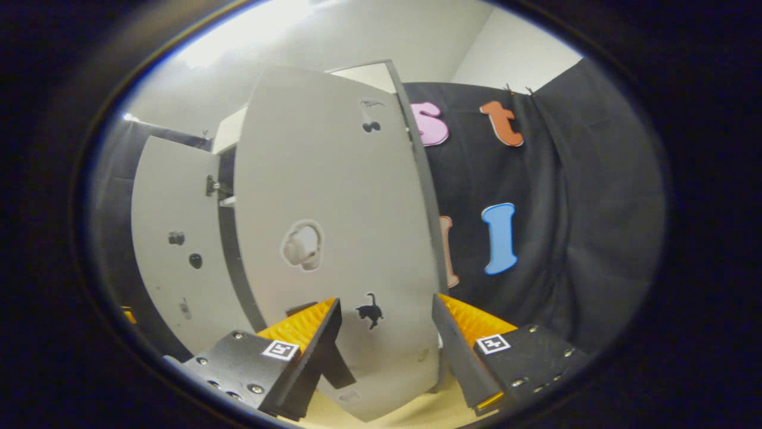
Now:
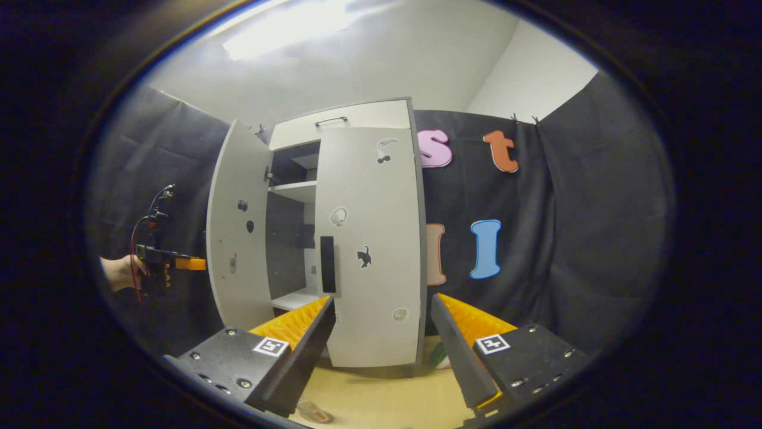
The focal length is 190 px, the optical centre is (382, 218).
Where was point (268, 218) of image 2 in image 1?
[225, 241]
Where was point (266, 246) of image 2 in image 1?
[233, 277]
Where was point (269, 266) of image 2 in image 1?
[243, 299]
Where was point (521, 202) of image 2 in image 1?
[532, 180]
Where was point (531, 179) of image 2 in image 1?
[538, 153]
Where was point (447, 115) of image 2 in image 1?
[434, 87]
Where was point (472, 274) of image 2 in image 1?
[488, 269]
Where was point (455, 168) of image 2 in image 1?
[454, 144]
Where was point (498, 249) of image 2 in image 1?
[514, 237]
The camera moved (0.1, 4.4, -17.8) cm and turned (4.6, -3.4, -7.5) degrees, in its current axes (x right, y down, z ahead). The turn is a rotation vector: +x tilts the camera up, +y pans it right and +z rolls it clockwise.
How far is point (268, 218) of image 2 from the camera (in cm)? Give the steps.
Match in image 1: (225, 241)
Lens distortion: too large to triangulate
Depth ≈ 56.2 cm
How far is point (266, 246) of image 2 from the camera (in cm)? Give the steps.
Match in image 1: (233, 277)
Lens distortion: too large to triangulate
Depth ≈ 54.9 cm
